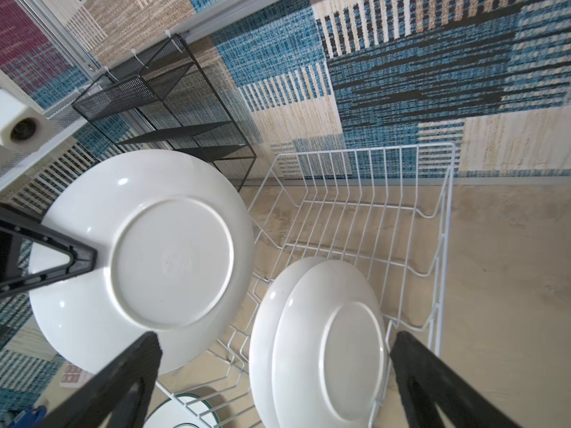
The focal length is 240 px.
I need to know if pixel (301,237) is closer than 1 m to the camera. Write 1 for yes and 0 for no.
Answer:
1
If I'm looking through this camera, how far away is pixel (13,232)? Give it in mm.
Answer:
152 mm
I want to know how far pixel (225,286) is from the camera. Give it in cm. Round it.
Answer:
23 cm
